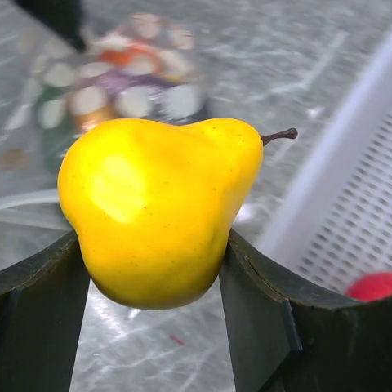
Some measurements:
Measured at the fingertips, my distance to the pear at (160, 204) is 4.9cm.
